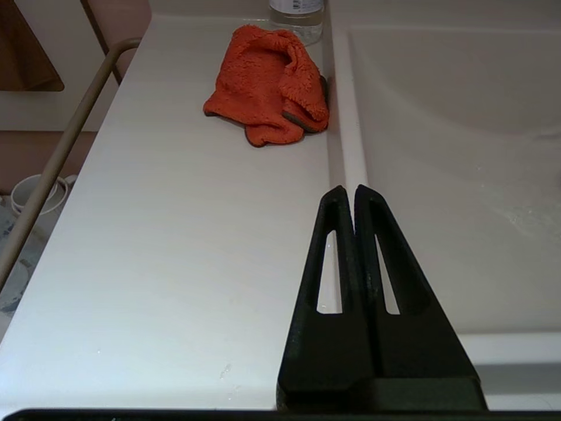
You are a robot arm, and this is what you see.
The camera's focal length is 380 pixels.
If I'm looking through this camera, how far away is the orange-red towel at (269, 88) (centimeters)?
About 36.0 centimeters
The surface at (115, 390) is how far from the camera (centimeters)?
About 23.7 centimeters
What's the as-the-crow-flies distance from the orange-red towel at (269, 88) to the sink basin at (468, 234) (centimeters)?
About 23.7 centimeters
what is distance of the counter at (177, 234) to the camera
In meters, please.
About 0.307 meters
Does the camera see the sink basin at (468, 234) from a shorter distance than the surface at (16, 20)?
Yes
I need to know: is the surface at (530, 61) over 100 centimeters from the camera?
No
